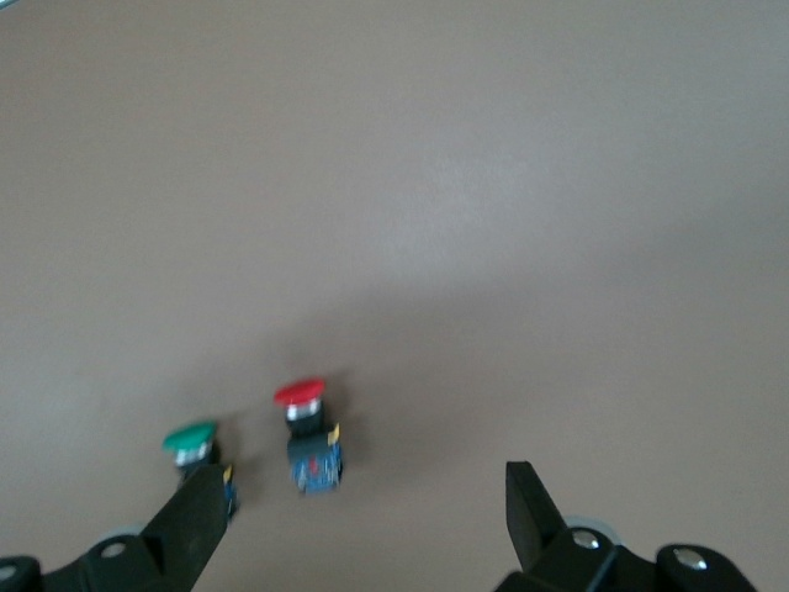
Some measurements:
Rotating the image by a full turn, which half holds the green button at x=195, y=443, right or left? -> left
From the camera's view, is it false that the green button at x=195, y=443 is to the left of the gripper? -> no
